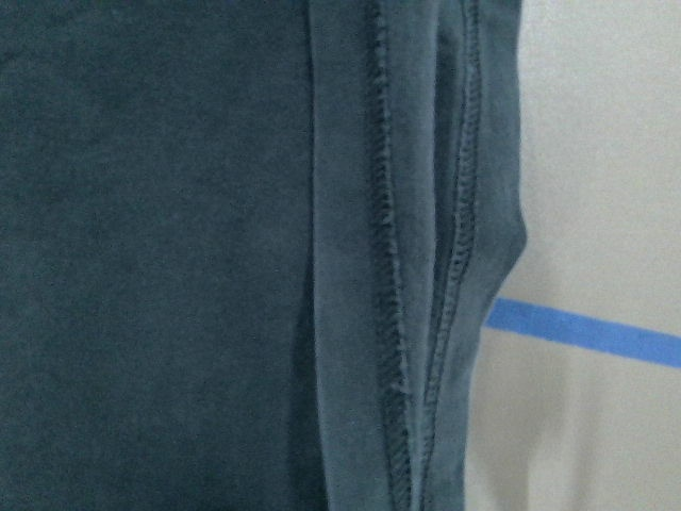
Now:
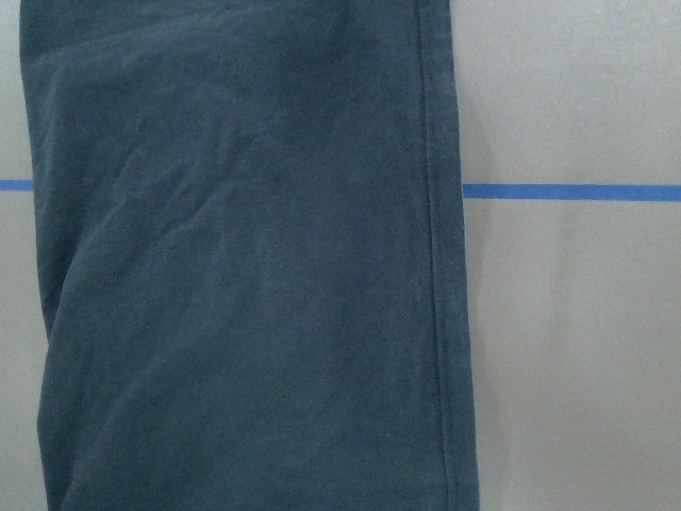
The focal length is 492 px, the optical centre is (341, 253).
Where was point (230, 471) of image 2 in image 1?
out of view
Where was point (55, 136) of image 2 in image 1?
out of view
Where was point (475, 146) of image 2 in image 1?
[549, 225]
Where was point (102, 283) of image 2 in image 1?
out of view
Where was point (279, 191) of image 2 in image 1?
[64, 224]
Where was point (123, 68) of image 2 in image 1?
out of view
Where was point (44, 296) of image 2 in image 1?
out of view
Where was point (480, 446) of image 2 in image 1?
out of view
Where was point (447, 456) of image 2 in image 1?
out of view
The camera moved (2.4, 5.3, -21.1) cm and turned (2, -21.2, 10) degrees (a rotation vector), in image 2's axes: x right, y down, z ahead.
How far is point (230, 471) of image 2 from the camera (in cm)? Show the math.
Match in image 1: out of view, so can't triangulate
Depth by eye ≈ 37.2 cm
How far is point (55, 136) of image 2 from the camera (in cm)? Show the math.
Match in image 1: out of view, so can't triangulate
Depth by eye ≈ 41.1 cm
